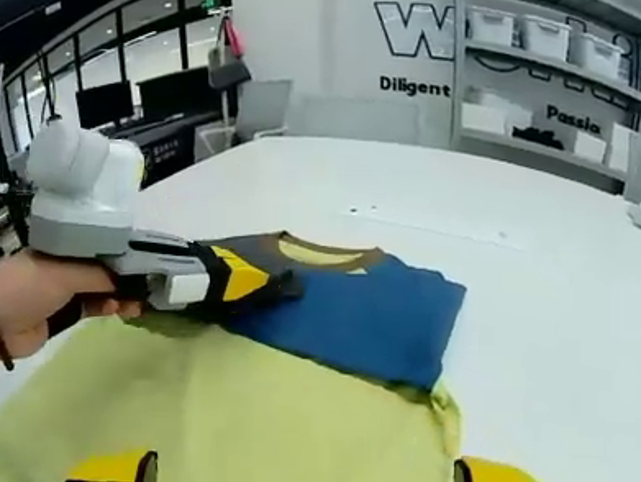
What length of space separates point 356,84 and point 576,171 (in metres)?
1.766

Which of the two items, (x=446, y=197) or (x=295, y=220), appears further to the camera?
(x=446, y=197)

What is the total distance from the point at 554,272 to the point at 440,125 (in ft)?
7.746

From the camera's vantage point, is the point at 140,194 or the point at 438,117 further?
the point at 438,117

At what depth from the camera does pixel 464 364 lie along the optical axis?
24.7 cm

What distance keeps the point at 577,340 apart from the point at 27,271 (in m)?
0.447

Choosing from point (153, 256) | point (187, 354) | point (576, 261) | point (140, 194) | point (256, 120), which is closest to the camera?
point (153, 256)

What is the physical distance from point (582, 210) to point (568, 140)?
5.783 feet

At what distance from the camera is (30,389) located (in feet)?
0.676

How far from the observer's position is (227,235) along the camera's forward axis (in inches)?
18.03

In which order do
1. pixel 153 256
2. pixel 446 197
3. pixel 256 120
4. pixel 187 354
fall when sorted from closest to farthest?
pixel 153 256, pixel 187 354, pixel 446 197, pixel 256 120

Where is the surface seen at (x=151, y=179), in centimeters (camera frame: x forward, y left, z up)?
(211.4, 111.3, 45.1)

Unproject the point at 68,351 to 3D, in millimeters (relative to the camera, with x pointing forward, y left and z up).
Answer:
(252, 240, -95)

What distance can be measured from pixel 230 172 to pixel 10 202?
0.545 metres

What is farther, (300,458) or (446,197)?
(446,197)

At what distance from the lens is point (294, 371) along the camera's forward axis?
242 mm

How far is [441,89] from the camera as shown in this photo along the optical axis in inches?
91.75

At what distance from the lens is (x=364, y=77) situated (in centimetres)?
247.4

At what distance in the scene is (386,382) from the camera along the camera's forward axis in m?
0.230

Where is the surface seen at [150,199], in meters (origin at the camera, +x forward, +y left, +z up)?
(0.632, 0.335, 0.094)

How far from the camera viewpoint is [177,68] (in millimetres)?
3390

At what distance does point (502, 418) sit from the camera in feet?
0.646

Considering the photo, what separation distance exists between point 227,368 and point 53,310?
137mm
